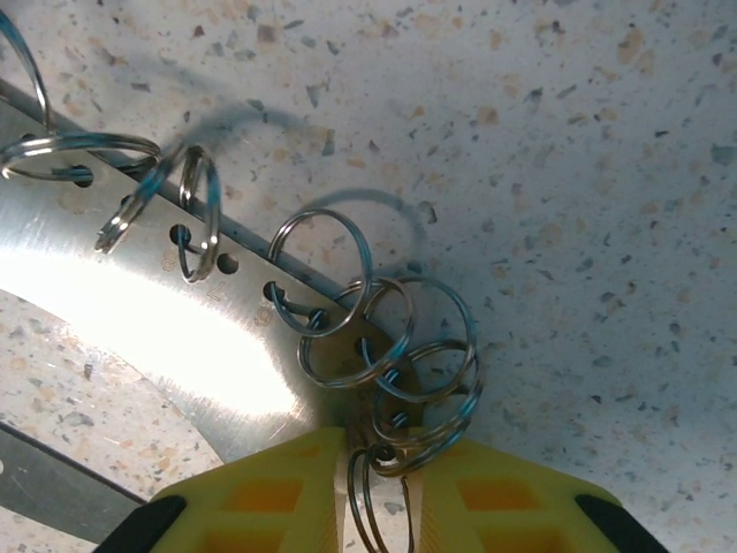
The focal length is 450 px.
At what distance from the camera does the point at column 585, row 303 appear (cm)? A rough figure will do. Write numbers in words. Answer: nine centimetres
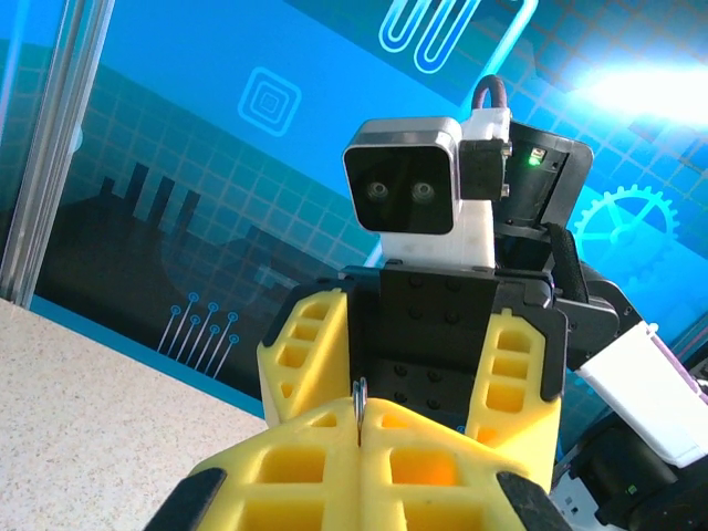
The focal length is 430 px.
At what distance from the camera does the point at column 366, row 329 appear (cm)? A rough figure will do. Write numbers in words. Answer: twenty centimetres
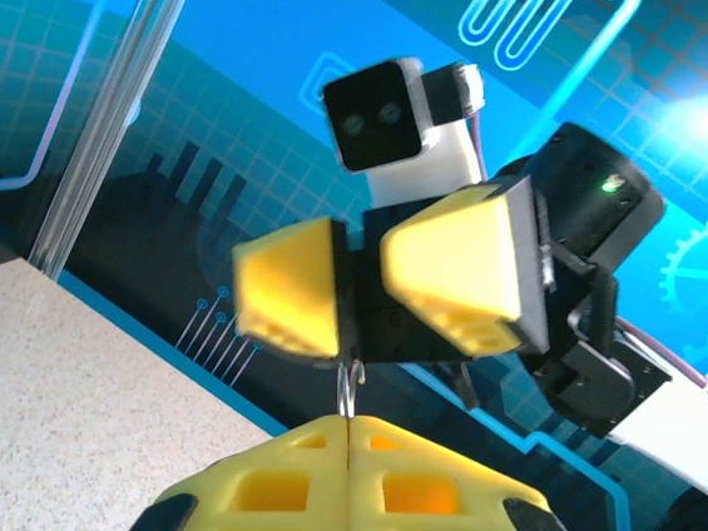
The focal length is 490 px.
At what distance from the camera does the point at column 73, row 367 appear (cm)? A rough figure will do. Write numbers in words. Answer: sixty-four centimetres
